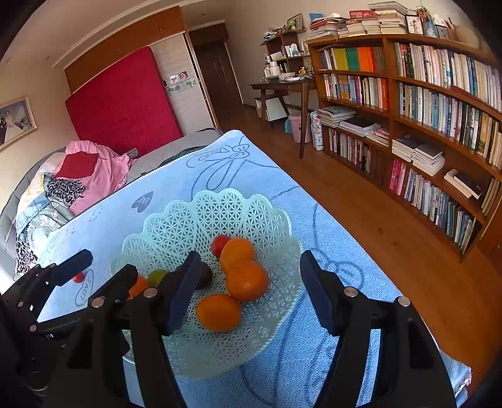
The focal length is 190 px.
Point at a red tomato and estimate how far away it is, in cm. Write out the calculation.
Position in the image: (218, 243)
Endpoints: (212, 253), (224, 234)
Size in the image = √((224 − 212)² + (253 − 234)²) = 22 px
Actual size ≈ 2.6 cm
Distance = focal length × actual size / size in the image = 190 × 2.6 / 22 = 22.5 cm
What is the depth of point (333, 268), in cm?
18.3
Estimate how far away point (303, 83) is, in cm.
140.3
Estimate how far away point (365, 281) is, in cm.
16.0
